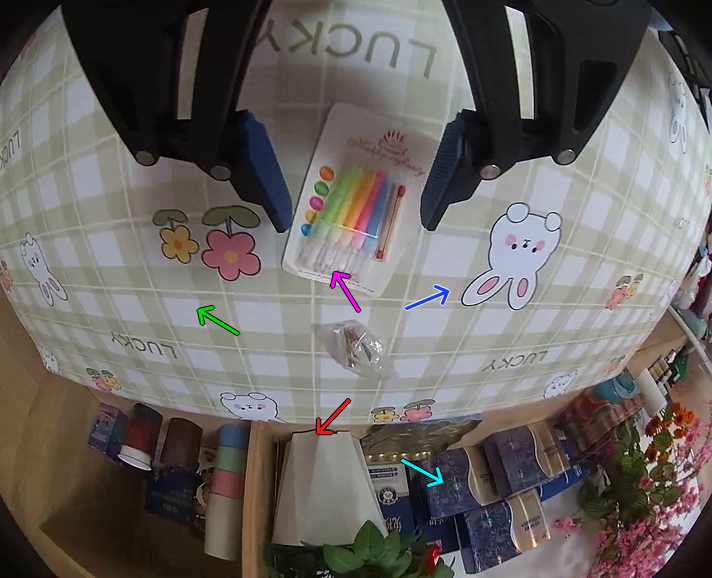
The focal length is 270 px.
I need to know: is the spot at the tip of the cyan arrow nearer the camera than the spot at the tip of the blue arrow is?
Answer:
no
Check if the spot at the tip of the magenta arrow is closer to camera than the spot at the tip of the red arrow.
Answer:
yes
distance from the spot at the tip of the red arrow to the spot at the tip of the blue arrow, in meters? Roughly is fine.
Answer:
0.31m
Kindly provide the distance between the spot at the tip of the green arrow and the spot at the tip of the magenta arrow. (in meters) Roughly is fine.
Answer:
0.11m
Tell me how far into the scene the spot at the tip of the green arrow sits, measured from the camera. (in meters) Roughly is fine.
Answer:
0.19m
